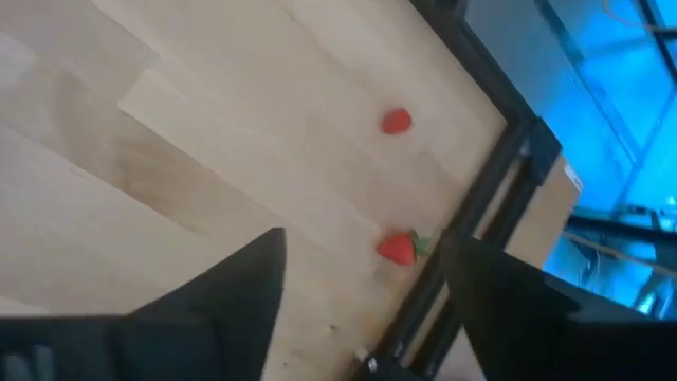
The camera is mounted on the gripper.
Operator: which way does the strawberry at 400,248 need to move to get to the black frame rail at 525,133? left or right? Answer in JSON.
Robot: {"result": "right"}
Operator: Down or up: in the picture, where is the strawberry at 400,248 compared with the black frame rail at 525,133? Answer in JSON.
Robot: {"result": "down"}
